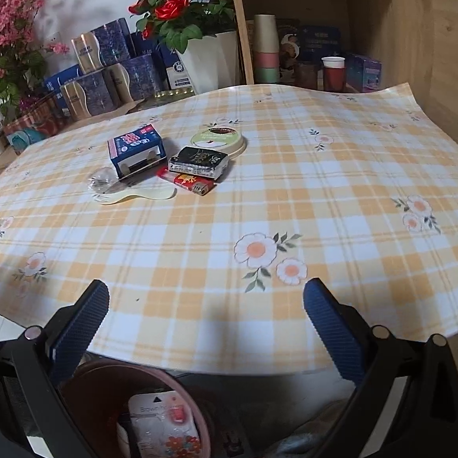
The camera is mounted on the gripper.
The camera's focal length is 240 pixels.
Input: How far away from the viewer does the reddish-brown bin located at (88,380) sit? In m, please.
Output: About 0.297 meters.
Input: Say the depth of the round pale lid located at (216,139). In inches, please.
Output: It's 13.7 inches away.
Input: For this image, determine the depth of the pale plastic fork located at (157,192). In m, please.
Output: Roughly 0.303 meters from the viewpoint.
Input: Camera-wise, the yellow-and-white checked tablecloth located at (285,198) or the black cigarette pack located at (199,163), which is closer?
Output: The yellow-and-white checked tablecloth, I think.
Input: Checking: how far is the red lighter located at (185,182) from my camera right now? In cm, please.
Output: Looks like 29.4 centimeters.
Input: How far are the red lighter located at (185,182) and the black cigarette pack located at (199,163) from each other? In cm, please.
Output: About 2.9 centimeters, straight-line.
